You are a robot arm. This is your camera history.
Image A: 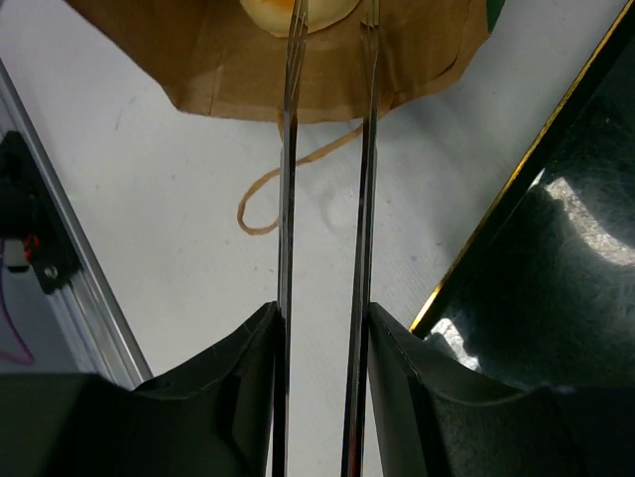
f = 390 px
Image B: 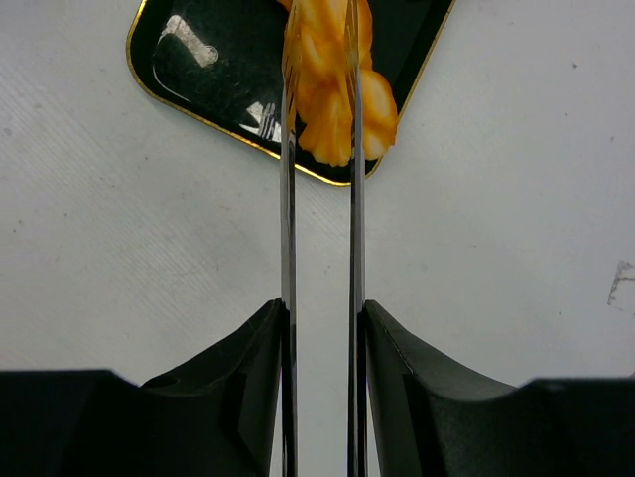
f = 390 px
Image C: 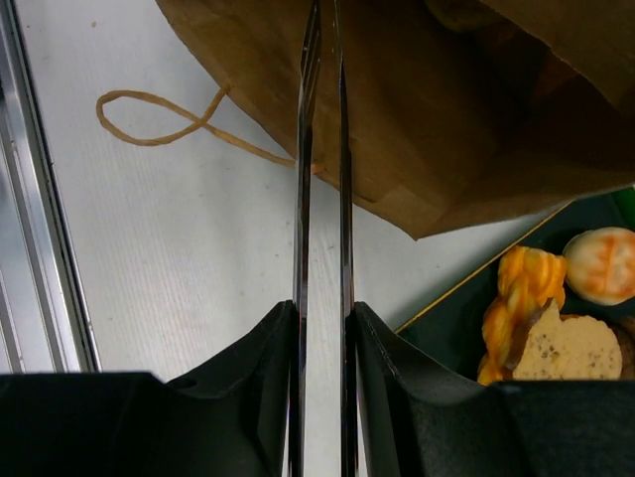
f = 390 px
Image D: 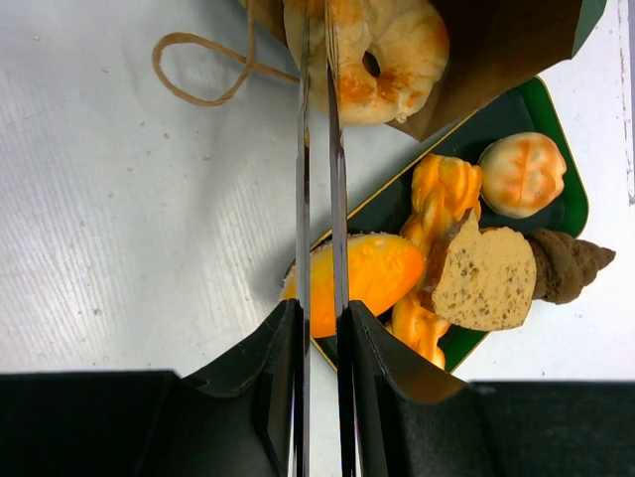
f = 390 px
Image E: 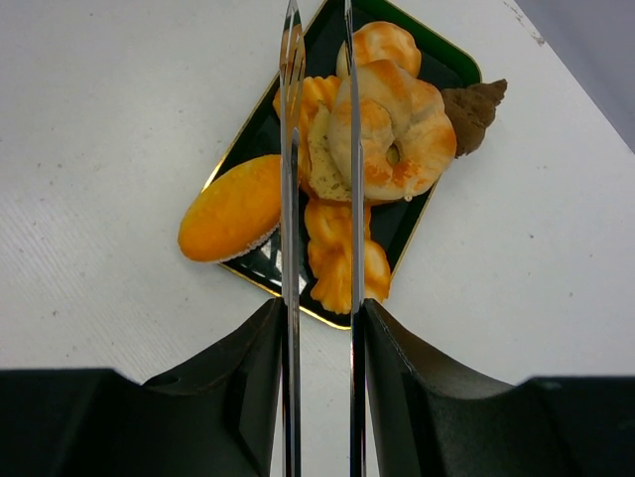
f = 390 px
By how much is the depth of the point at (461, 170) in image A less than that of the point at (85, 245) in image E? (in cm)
8.0 centimetres

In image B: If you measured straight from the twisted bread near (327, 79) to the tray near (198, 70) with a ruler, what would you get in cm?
~8.9 centimetres

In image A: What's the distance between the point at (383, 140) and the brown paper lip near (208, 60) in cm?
~12.0 centimetres

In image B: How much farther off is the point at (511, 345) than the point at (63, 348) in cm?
~8.3 centimetres

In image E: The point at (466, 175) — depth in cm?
~41.1 centimetres

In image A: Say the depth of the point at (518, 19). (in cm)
~22.1 centimetres

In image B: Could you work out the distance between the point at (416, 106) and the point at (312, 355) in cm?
~21.4 centimetres

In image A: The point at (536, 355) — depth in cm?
~22.8 centimetres

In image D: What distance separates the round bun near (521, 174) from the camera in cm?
~33.0 centimetres

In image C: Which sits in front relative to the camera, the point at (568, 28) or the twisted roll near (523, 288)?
the point at (568, 28)

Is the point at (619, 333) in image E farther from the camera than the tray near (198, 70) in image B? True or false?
true

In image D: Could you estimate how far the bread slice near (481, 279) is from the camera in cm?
~30.5 centimetres

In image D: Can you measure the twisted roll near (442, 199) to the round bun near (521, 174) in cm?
~7.5 centimetres

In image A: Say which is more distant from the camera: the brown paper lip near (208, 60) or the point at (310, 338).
the point at (310, 338)

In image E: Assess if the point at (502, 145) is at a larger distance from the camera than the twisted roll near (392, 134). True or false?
true

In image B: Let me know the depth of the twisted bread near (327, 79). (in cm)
~25.6 centimetres

